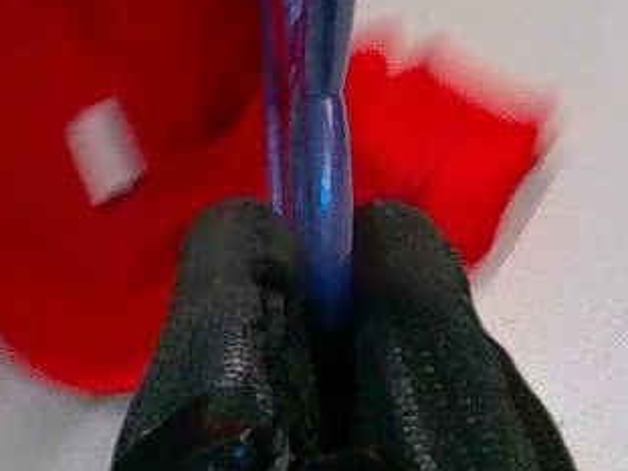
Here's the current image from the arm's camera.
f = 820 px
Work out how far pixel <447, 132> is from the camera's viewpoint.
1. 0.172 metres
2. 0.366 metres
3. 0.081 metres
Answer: 2
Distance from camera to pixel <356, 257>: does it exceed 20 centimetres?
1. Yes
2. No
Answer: 2
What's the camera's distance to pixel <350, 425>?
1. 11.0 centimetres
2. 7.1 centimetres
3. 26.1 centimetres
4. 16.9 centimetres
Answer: 2
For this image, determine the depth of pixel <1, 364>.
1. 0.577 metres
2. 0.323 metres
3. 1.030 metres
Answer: 2
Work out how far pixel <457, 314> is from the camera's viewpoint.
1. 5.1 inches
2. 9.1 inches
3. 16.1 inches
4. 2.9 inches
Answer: 4
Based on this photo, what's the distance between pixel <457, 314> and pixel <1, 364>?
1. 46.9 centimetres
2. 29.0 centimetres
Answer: 2
